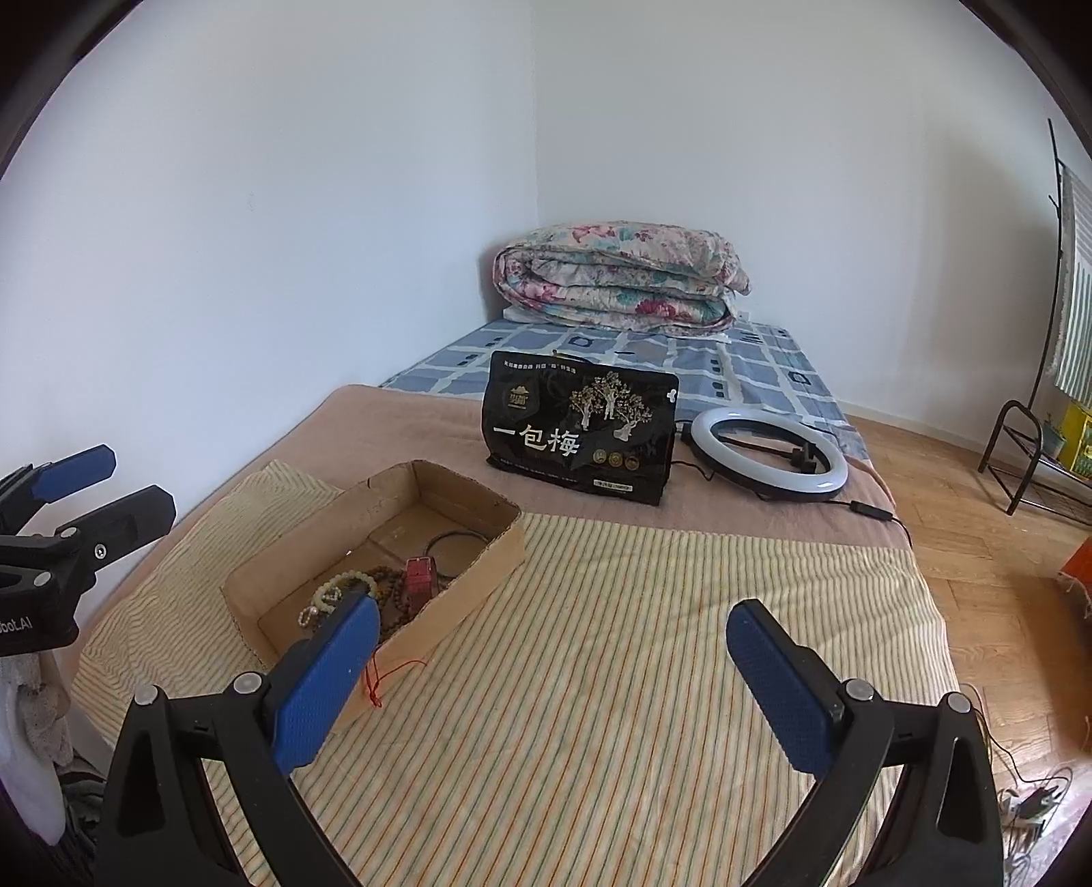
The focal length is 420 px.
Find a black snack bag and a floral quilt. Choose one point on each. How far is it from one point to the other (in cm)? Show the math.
Black snack bag: pixel (559, 420), depth ≈ 50.0 cm
Floral quilt: pixel (615, 275), depth ≈ 109.7 cm
Offset across the image ≈ 53.5 cm
Depth offset = 109.7 - 50.0 = 59.7 cm
Total distance = √(offset across the image² + depth offset²) = √(53.5² + 59.7²) = 80.2 cm
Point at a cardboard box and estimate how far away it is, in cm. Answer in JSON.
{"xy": [384, 522], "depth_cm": 44.4}
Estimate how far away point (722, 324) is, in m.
1.084
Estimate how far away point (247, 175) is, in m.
0.395
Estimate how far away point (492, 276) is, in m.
1.251
